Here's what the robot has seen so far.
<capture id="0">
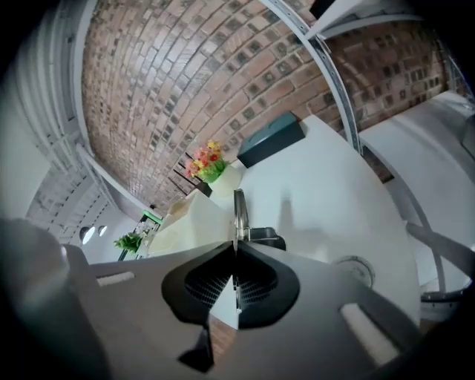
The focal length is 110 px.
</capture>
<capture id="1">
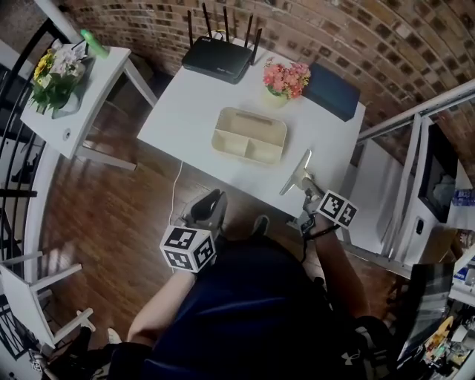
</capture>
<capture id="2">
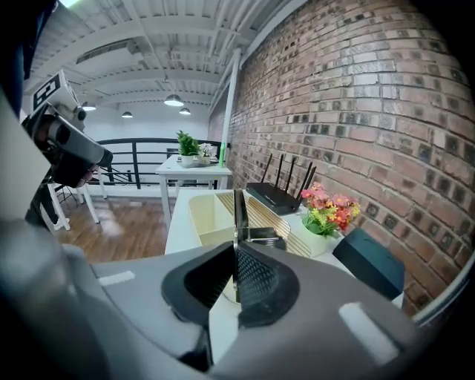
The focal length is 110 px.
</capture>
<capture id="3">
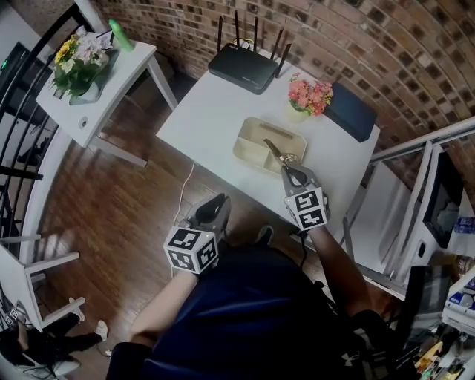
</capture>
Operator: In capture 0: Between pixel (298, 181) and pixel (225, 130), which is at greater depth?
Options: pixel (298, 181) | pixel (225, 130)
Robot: pixel (225, 130)
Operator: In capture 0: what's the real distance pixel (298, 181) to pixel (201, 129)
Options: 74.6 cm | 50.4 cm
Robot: 50.4 cm
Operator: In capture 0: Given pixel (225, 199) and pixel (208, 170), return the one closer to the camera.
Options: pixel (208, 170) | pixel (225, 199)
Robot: pixel (208, 170)
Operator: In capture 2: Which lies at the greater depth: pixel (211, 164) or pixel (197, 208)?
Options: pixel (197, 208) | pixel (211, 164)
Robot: pixel (211, 164)
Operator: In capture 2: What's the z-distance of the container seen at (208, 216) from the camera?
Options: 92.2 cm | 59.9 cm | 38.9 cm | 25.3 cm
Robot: 25.3 cm
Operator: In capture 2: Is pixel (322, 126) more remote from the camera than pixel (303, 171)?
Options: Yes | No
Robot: No
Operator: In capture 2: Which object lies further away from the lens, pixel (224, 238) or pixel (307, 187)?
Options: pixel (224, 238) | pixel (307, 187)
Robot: pixel (307, 187)
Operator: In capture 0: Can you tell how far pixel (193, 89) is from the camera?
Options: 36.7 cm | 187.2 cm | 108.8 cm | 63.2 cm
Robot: 36.7 cm
